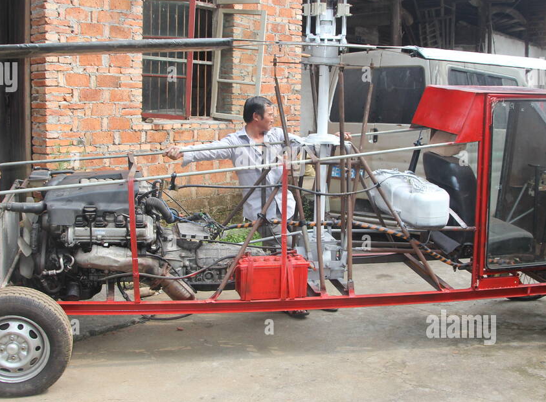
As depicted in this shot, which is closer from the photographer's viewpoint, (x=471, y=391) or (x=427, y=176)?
(x=471, y=391)

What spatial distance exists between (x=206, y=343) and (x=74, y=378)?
3.25 feet

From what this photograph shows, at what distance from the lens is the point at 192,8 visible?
24.5 feet

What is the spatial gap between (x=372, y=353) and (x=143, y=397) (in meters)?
1.63

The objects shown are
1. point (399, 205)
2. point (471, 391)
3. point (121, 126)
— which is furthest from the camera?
point (121, 126)

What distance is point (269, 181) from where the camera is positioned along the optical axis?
4.96 meters

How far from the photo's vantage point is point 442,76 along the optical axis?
7197 millimetres

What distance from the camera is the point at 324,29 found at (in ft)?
14.7

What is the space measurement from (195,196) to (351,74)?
2.44 metres

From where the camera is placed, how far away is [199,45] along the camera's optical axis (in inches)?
151

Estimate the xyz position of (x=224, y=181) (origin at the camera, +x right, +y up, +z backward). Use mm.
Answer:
(-620, 253, -8533)

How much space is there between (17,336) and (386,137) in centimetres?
473

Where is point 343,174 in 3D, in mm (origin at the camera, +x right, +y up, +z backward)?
(459, 175, -4359)

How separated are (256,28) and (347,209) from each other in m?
4.82

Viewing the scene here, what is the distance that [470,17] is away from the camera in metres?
16.2

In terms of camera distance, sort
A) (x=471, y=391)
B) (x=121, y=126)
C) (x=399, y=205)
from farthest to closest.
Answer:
(x=121, y=126), (x=399, y=205), (x=471, y=391)

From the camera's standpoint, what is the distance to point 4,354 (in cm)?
369

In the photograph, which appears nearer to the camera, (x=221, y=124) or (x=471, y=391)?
(x=471, y=391)

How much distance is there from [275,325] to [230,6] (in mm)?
4746

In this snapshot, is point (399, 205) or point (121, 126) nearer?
point (399, 205)

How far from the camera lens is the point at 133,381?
13.1 feet

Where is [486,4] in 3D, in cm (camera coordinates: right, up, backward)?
(471, 435, -1476)

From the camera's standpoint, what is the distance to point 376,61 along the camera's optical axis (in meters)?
7.69
